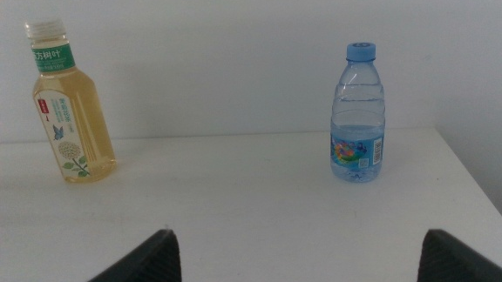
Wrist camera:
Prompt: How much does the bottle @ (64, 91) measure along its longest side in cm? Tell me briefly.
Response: About 20.5 cm, I think.

